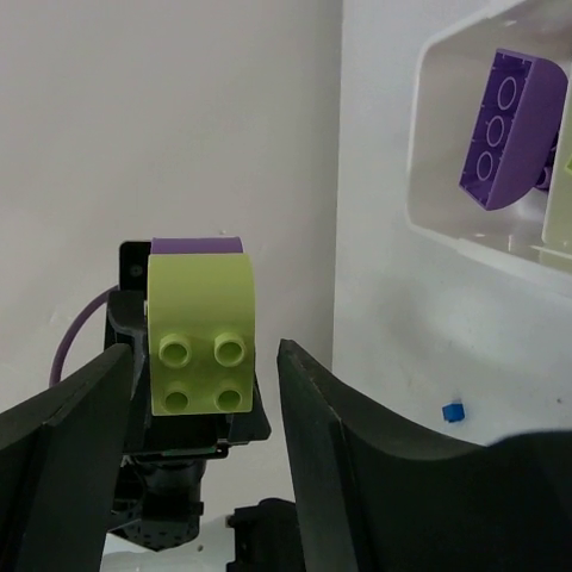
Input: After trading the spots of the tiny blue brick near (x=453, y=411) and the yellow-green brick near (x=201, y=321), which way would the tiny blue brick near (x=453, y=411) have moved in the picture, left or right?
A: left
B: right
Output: A
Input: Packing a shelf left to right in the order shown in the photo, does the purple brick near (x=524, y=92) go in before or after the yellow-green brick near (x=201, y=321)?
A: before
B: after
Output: B
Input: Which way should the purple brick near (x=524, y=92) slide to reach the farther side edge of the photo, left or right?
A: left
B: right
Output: A
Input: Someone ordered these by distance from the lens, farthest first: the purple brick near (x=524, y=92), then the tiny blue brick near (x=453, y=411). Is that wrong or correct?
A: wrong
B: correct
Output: A
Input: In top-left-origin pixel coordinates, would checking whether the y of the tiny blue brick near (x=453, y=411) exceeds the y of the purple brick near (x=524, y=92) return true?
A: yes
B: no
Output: A
